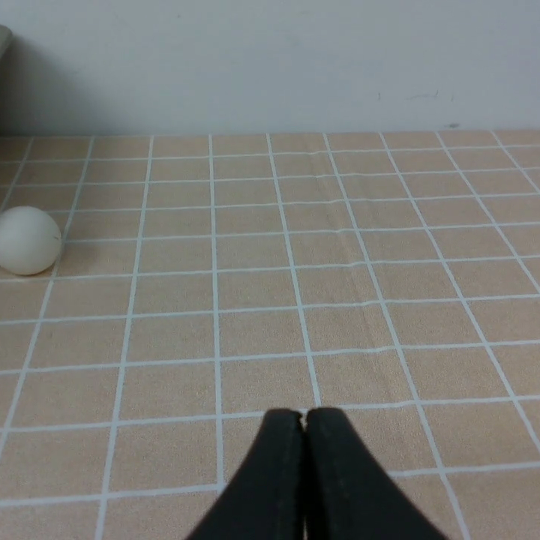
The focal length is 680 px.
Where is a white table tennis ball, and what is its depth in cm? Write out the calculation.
Pixel: (25, 231)
Edge pixels: (9, 270), (39, 210)
Size in the image = sqrt((39 - 9)^2 + (270 - 210)^2) = 67 px
Real size: about 3.9 cm
Depth = focal length * real size / size in the image = 680 * 3.9 / 67 = 39.6 cm
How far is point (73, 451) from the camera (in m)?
0.31
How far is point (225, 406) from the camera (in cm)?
32.7
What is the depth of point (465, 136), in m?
0.56
